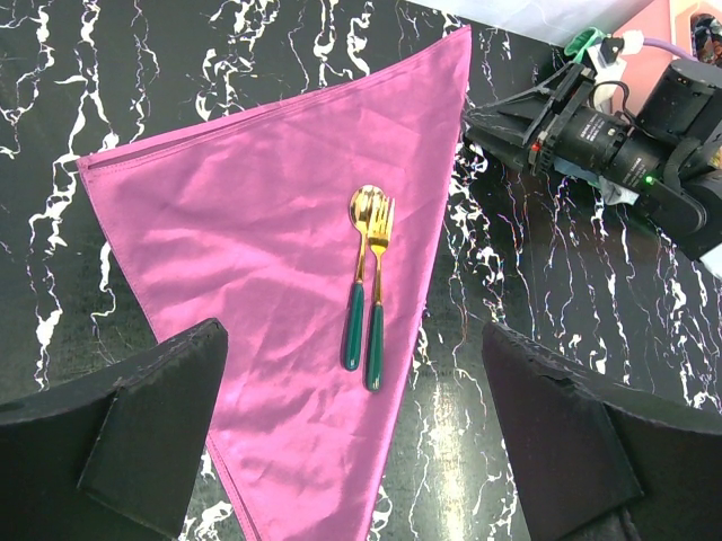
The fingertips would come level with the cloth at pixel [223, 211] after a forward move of 221 mm.
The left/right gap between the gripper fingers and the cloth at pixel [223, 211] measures 126 mm left.
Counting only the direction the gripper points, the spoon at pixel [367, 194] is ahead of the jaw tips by 272 mm.
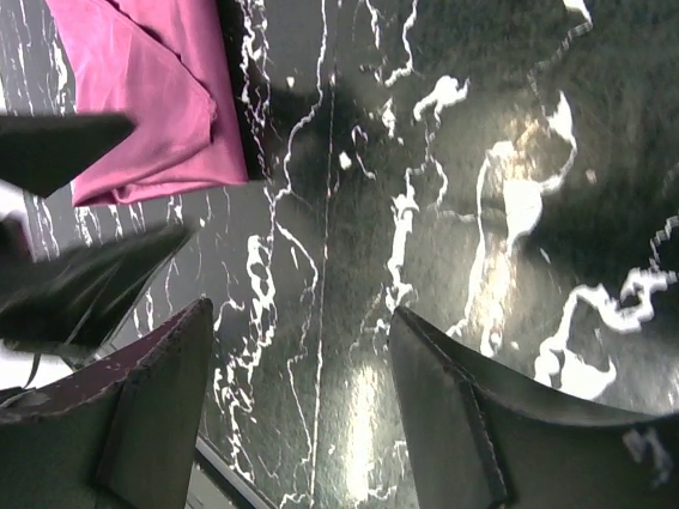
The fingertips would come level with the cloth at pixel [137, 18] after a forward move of 232 mm.
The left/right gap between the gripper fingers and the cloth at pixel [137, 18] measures 104 mm left.
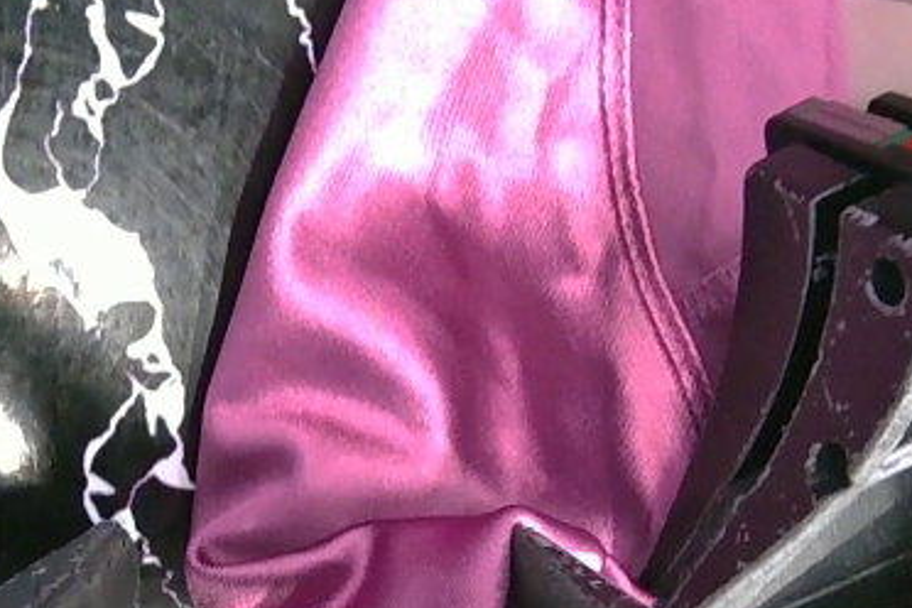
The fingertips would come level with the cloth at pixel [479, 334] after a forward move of 42 mm.
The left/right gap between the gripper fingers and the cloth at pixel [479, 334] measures 29 mm right.
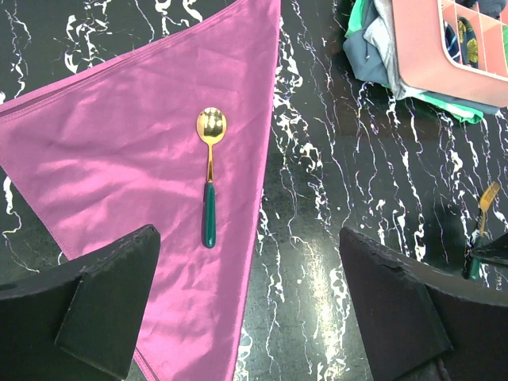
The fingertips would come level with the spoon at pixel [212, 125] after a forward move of 257 mm.
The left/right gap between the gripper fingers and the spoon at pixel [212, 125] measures 57 mm left.
